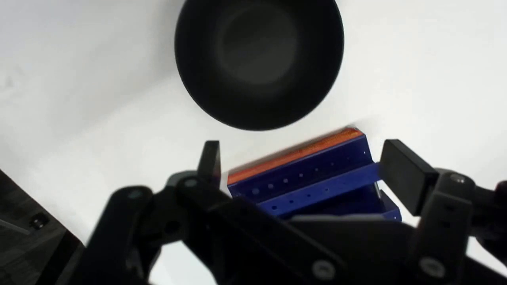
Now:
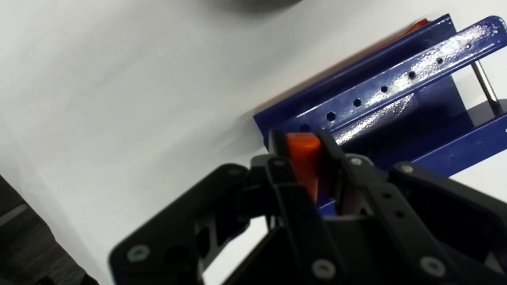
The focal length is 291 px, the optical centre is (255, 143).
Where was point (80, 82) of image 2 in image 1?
[97, 144]
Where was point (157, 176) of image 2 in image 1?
hidden
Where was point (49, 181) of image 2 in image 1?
[74, 210]
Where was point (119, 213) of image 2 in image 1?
hidden
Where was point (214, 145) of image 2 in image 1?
hidden
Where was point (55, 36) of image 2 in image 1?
[75, 108]
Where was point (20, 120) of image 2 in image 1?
[49, 167]
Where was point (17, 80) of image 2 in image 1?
[45, 138]
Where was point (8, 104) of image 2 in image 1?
[38, 155]
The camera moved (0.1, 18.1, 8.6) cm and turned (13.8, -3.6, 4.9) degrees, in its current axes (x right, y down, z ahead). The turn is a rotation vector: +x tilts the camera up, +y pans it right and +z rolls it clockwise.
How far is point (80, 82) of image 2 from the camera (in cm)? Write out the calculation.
In image 1: (97, 144)
Lens distortion: small
With the camera's turn undone = (97, 144) rotated by (-13.8, 3.6, -4.9) degrees = (119, 227)
Parallax in y = 227 − 82 = 145 px
Pixels from centre = 227 − 143 = 84 px
Depth = (focal length × move down − pixels from centre × move ahead) ÷ parallax = (291 × 18.1 − 84 × 8.6) ÷ 145 = (5267.1 − 722.4) ÷ 145 = 4544.7 ÷ 145 = 31.3 cm
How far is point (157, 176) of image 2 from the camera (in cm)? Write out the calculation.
In image 1: hidden, so can't triangulate
Depth by eye ≈ 31.8 cm
